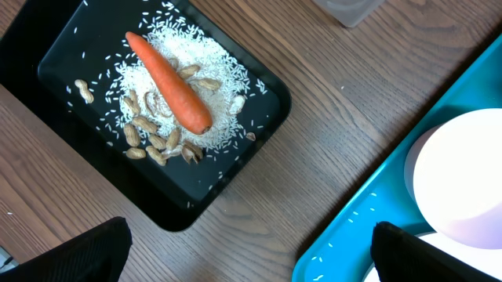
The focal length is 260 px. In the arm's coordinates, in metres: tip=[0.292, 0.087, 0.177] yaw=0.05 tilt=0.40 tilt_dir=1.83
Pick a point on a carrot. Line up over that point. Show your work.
Carrot: pixel (190, 112)
Where the gripper would land: (265, 162)
Offset right in the picture ≈ -0.070 m
Offset up in the picture ≈ 0.052 m
Picture right, in the arm's axes = (cos(yaw), sin(yaw)) = (cos(0.05), sin(0.05)) = (0.999, 0.050)
Picture up, in the arm's axes = (-sin(yaw), cos(yaw)) = (-0.050, 0.999)
Move = offset right × picture right + offset up × picture up = -0.070 × (0.999, 0.050) + 0.052 × (-0.050, 0.999) = (-0.073, 0.048) m
New position = tip + move = (0.292, 0.087) + (-0.073, 0.048) = (0.219, 0.135) m
Length of the move = √((-0.073)² + 0.048²) = 0.087 m
Lined up before the move (within 0.02 m)? 0.087 ≥ 0.02, so no
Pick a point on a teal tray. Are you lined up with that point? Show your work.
Teal tray: pixel (335, 261)
Where the gripper would land: (265, 162)
Offset right in the picture ≈ 0.077 m
Offset up in the picture ≈ -0.107 m
Picture right, in the arm's axes = (cos(yaw), sin(yaw)) = (cos(0.05), sin(0.05)) = (0.999, 0.050)
Picture up, in the arm's axes = (-sin(yaw), cos(yaw)) = (-0.050, 0.999)
Move = offset right × picture right + offset up × picture up = 0.077 × (0.999, 0.050) + (-0.107) × (-0.050, 0.999) = (0.082, -0.103) m
New position = tip + move = (0.292, 0.087) + (0.082, -0.103) = (0.374, -0.016) m
Length of the move = √(0.082² + (-0.103)²) = 0.132 m
Lined up (within 0.02 m)? 0.132 ≥ 0.02, so no
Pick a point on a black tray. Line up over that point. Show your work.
Black tray: pixel (42, 63)
Where the gripper would land: (265, 162)
Offset right in the picture ≈ -0.263 m
Offset up in the picture ≈ 0.111 m
Picture right, in the arm's axes = (cos(yaw), sin(yaw)) = (cos(0.05), sin(0.05)) = (0.999, 0.050)
Picture up, in the arm's axes = (-sin(yaw), cos(yaw)) = (-0.050, 0.999)
Move = offset right × picture right + offset up × picture up = -0.263 × (0.999, 0.050) + 0.111 × (-0.050, 0.999) = (-0.268, 0.098) m
New position = tip + move = (0.292, 0.087) + (-0.268, 0.098) = (0.024, 0.185) m
Length of the move = √((-0.268)² + 0.098²) = 0.285 m
Lined up before the move (within 0.02 m)? 0.285 ≥ 0.02, so no
